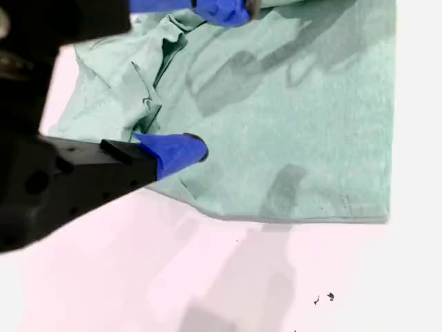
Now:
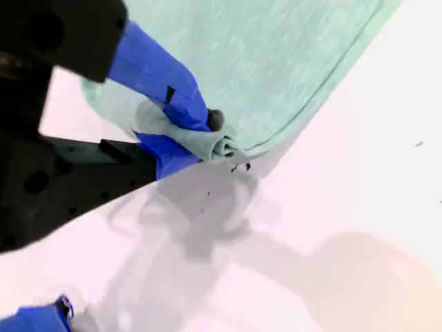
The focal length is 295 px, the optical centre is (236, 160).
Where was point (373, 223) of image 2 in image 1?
out of view
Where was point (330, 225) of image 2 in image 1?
out of view
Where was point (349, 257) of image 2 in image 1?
out of view
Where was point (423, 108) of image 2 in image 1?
out of view
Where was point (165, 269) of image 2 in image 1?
out of view
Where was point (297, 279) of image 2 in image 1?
out of view
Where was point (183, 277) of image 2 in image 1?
out of view
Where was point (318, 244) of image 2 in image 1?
out of view
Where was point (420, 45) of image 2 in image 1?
out of view
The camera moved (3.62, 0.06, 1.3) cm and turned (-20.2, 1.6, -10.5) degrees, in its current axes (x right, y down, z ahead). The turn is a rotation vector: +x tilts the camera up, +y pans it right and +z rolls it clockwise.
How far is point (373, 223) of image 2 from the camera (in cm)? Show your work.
Same point in image 1: out of view, so can't triangulate
Estimated depth ≈ 11.8 cm
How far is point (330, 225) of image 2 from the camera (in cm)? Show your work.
Same point in image 1: out of view, so can't triangulate
Estimated depth ≈ 12.5 cm
